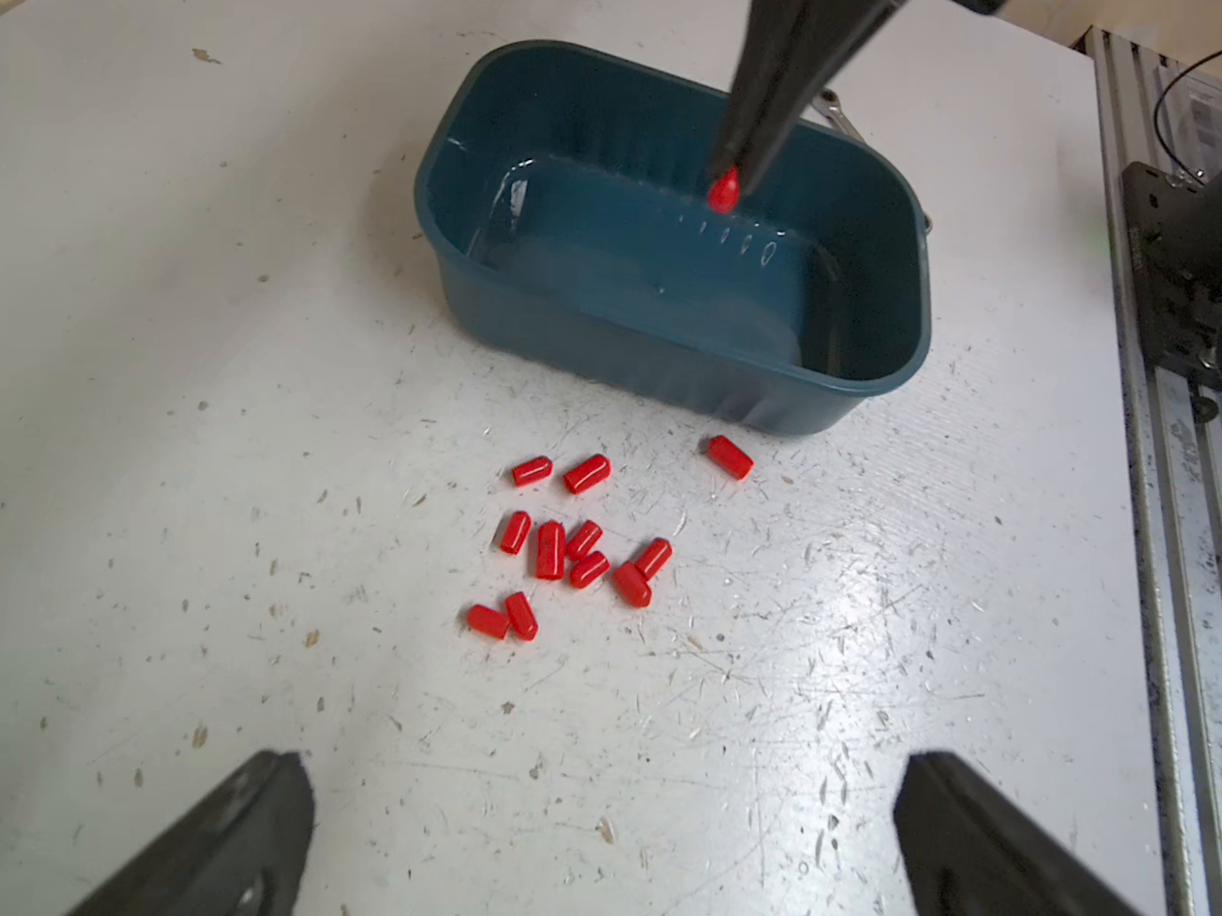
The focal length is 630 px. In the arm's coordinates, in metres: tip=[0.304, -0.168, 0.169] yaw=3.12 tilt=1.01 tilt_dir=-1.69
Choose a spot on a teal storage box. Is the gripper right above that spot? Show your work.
Teal storage box: at (755, 315)
Going straight down, the gripper lands at: (542, 801)
Error right in the picture ≈ 0.110 m
Error up in the picture ≈ 0.227 m
Picture right, in the arm's axes = (cos(yaw), sin(yaw)) = (cos(3.12), sin(3.12)) = (-1.000, 0.022)
Picture up, in the arm's axes = (-sin(yaw), cos(yaw)) = (-0.022, -1.000)
Move = error right × picture right + error up × picture up = 0.110 × (-1.000, 0.022) + 0.227 × (-0.022, -1.000) = (-0.115, -0.225) m
New position = tip + move = (0.304, -0.168) + (-0.115, -0.225) = (0.189, -0.393) m
Length of the move = √((-0.115)² + (-0.225)²) = 0.253 m
Lined up (within 0.02 m)? 0.253 ≥ 0.02, so no
